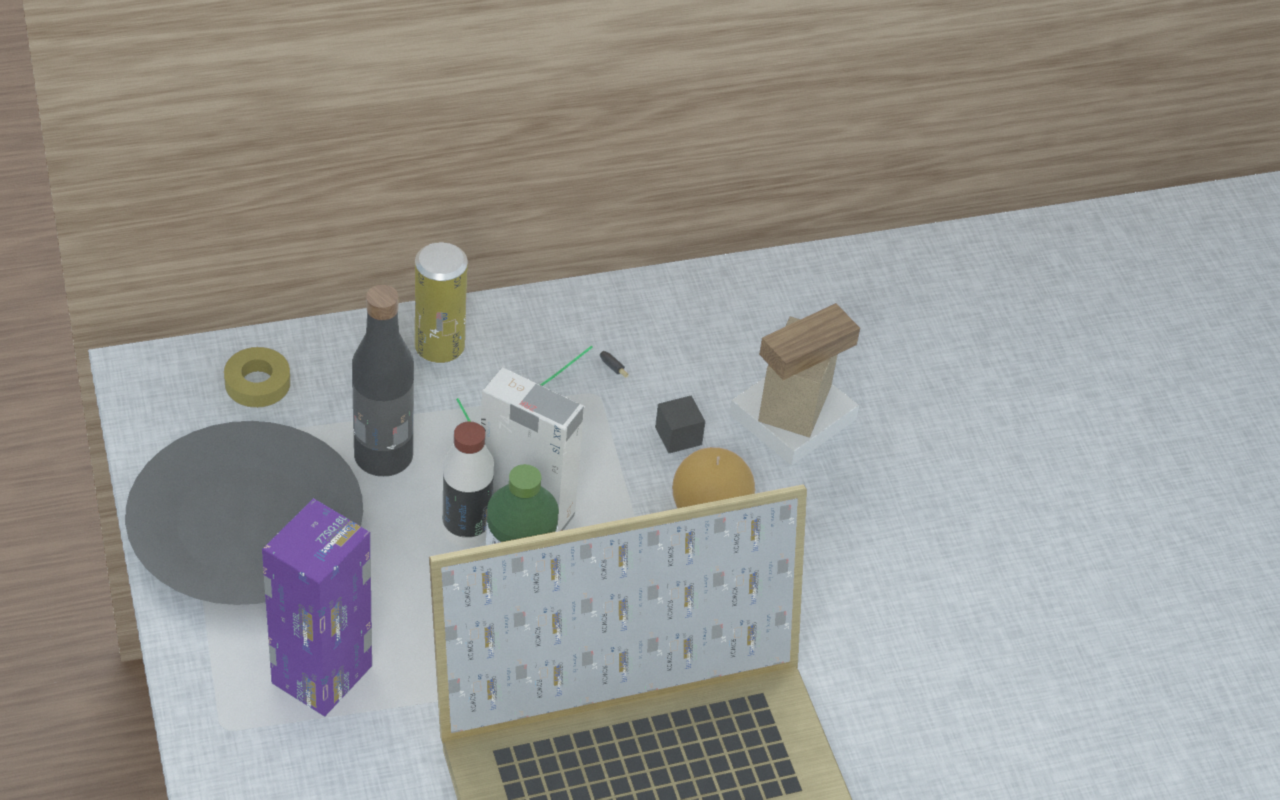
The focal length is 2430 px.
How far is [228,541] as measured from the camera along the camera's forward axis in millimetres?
2367

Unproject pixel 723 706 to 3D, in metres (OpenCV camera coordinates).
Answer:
(0.078, 0.287, 2.271)

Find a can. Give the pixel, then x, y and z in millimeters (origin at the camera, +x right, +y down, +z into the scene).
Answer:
(440, 302), at (-203, -99, 2472)

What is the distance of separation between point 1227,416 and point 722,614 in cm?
66.9

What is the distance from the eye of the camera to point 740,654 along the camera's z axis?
2277 millimetres

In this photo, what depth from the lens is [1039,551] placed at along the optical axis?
8.003 ft

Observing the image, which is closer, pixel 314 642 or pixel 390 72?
pixel 314 642

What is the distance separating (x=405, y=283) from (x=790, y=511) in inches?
33.14

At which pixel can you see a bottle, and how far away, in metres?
(383, 390), 2.342 metres

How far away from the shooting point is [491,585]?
213.7 cm

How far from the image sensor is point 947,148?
2.973m

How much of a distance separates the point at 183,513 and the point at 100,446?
0.607 m

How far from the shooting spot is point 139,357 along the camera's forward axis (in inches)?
99.30

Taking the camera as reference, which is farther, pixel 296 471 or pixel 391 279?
pixel 391 279

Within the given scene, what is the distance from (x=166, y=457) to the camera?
2413 millimetres

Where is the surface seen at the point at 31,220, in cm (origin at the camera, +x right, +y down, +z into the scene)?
(-95.9, -28.3, 382.4)

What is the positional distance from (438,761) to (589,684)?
155mm

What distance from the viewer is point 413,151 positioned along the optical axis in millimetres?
2731

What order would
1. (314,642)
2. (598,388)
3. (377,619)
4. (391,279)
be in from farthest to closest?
(391,279), (598,388), (377,619), (314,642)
